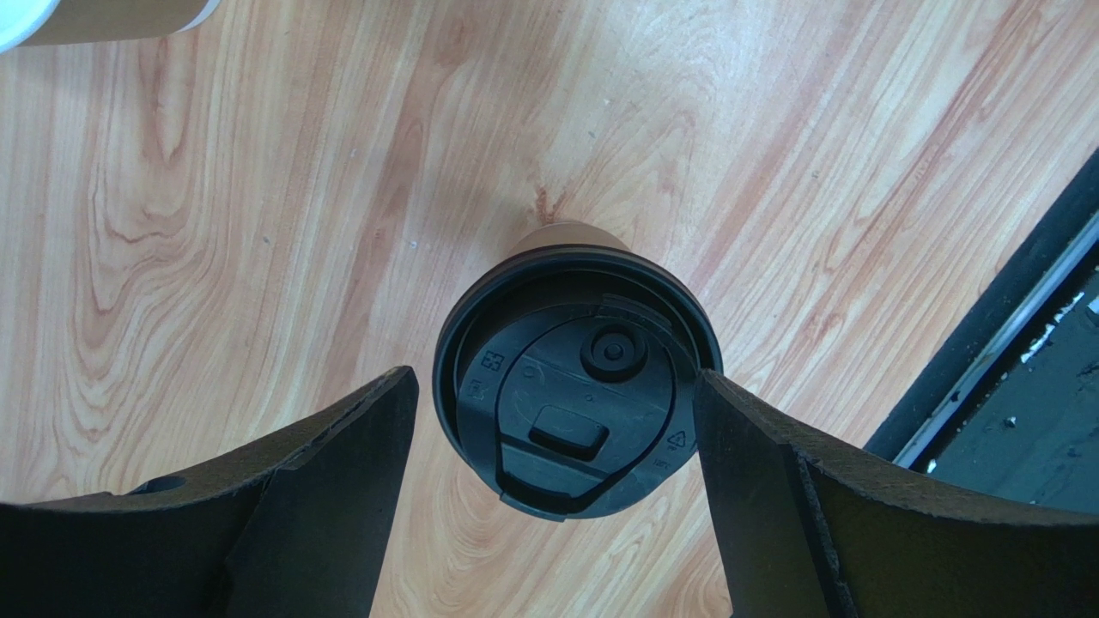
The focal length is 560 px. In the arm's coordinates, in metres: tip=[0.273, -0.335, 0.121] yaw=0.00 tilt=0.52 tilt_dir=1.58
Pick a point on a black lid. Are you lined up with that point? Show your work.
Black lid: at (578, 342)
Spot straight below the gripper: (554, 380)
Error right in the picture ≈ 0.006 m
Error up in the picture ≈ 0.011 m
Picture right, in the arm's axes = (cos(yaw), sin(yaw)) = (cos(0.00), sin(0.00)) = (1.000, 0.000)
Picture up, in the arm's axes = (-sin(yaw), cos(yaw)) = (0.000, 1.000)
Move = error right · picture right + error up · picture up = 0.006 · (1.000, 0.000) + 0.011 · (0.000, 1.000) = (0.006, 0.011) m
Target = tip + move = (0.273, -0.335) + (0.006, 0.011) = (0.279, -0.324) m
Distance to move = √(0.006² + 0.011²) = 0.013 m
Lined up (within 0.02 m)? 0.013 < 0.02, so yes
